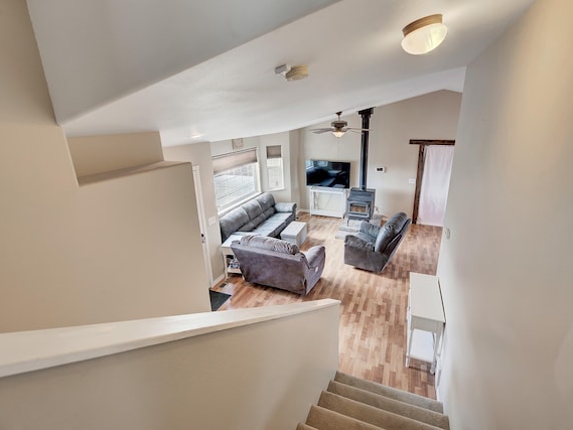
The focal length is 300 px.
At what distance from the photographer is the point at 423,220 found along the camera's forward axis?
7.66 metres

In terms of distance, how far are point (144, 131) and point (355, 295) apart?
411 centimetres

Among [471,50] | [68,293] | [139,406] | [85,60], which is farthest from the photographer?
[471,50]

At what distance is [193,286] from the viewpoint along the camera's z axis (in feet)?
7.90

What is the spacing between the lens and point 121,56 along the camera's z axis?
1.03 metres

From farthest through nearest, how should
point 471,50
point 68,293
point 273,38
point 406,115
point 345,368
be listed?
point 406,115
point 345,368
point 471,50
point 68,293
point 273,38

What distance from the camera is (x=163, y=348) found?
74 centimetres

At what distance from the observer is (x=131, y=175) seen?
1724 millimetres

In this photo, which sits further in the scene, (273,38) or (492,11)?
(492,11)

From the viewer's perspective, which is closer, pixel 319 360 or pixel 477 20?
pixel 477 20

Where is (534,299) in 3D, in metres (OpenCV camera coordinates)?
(0.95, 0.32, 1.12)

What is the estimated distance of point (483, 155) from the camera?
2.04 metres

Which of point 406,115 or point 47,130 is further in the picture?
point 406,115

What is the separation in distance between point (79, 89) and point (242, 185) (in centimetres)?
608

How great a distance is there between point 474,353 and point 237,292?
12.7 feet

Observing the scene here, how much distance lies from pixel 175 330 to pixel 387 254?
5138mm

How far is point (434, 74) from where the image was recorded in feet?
10.0

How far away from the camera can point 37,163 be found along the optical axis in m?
1.25

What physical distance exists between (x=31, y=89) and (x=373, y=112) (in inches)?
275

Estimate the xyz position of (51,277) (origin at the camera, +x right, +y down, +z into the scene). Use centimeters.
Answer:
(-103, 27, 131)

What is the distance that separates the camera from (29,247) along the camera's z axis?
123cm

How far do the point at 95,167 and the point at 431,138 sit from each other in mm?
7054

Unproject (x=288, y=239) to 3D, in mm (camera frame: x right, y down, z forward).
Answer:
(46, 525, 6418)
